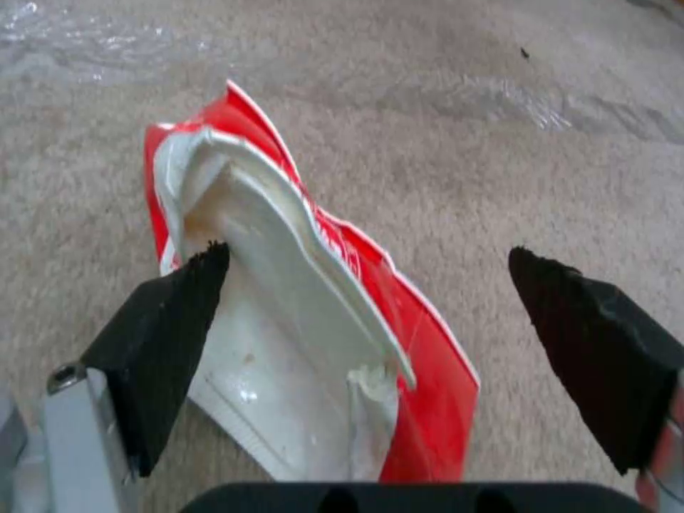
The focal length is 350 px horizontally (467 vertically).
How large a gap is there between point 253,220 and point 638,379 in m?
0.105

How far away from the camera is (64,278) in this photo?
0.140 m

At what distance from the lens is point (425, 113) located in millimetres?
269

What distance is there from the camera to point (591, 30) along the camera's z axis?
0.500 meters

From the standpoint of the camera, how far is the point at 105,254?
150 mm

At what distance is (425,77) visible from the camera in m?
0.293

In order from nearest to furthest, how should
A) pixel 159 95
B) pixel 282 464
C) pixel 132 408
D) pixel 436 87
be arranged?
pixel 132 408 < pixel 282 464 < pixel 159 95 < pixel 436 87

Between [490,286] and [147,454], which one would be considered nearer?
[147,454]

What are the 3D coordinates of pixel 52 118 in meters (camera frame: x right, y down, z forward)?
(-0.144, -0.052, 0.170)

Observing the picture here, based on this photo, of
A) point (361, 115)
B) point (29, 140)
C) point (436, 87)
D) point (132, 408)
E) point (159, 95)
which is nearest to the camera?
point (132, 408)

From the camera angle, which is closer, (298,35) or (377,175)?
(377,175)

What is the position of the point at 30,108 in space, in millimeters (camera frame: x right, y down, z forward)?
(-153, -55, 169)

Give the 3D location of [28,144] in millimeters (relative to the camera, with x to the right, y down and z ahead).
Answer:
(-147, -40, 160)

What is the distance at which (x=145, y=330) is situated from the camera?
0.248ft

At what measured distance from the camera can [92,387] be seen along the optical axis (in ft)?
0.211

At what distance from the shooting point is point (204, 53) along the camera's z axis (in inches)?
8.75

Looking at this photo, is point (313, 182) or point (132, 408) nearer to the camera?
point (132, 408)

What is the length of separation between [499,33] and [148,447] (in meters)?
0.437

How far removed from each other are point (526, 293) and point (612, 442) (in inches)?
1.64

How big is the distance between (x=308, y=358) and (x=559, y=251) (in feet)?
0.693

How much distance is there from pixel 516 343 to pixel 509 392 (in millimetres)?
26

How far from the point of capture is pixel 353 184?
21.2 cm

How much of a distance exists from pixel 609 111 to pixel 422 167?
30.2 cm
